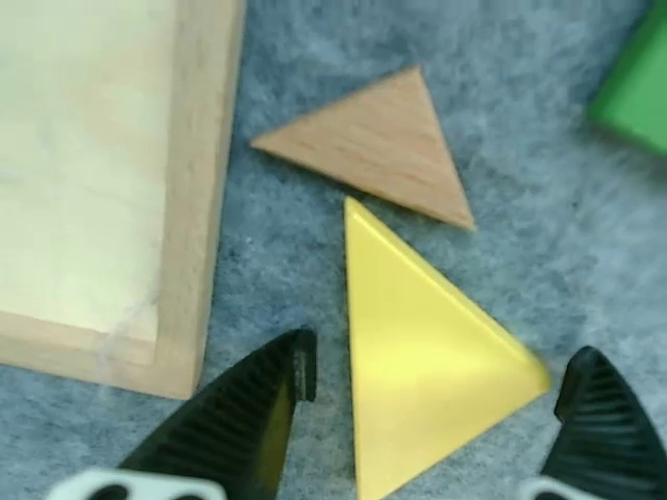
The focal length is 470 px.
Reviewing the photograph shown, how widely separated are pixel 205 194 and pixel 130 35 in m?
0.032

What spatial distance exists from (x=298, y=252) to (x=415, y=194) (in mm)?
32

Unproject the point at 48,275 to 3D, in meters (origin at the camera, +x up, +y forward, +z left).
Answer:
(-0.006, 0.111, 0.070)

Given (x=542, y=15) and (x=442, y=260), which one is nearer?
(x=542, y=15)

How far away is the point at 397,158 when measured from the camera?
0.090m

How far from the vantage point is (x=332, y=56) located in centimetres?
9.1

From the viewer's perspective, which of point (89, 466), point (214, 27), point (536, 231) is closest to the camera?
point (214, 27)

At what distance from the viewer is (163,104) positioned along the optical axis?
9.2 cm

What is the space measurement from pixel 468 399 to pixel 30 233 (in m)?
0.109

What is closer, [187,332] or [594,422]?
[594,422]

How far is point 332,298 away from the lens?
0.375 ft

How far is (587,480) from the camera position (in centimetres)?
7.6

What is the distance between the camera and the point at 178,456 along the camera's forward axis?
7.9 cm

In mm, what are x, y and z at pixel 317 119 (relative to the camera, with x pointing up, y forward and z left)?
(24, 87, 5)

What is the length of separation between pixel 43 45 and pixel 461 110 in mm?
81

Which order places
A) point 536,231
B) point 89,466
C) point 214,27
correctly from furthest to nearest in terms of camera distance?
1. point 89,466
2. point 536,231
3. point 214,27

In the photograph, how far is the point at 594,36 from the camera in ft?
0.286

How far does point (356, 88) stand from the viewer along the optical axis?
0.305ft

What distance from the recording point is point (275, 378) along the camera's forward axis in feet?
0.327

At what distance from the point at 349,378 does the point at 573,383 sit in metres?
0.054

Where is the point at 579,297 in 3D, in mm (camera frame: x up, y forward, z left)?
(-11, 112, -56)

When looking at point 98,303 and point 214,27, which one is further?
point 98,303

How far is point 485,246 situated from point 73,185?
0.091 meters
